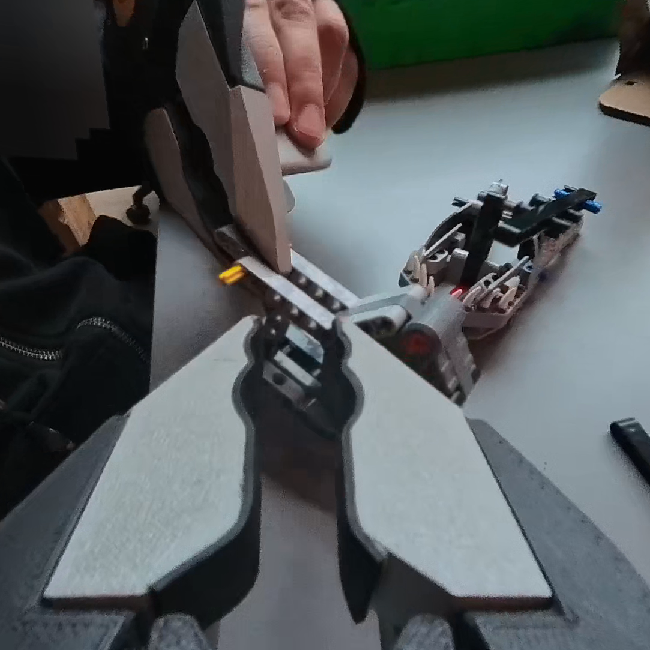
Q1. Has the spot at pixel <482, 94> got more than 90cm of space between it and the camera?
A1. No.

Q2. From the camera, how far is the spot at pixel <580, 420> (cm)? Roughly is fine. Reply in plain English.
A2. Looking through the camera, the spot at pixel <580, 420> is about 21cm away.

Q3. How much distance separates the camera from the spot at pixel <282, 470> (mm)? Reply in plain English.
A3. The z-distance from the camera to the spot at pixel <282, 470> is 204mm.

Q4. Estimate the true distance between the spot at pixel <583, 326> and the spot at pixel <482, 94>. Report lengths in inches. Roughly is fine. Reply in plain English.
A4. The spot at pixel <583, 326> and the spot at pixel <482, 94> are 10in apart.

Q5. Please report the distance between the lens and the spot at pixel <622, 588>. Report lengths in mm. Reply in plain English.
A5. From the viewpoint of this photo, the spot at pixel <622, 588> is 64mm away.

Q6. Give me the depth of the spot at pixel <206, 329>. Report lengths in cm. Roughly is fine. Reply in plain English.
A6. The spot at pixel <206, 329> has a depth from the camera of 26cm.

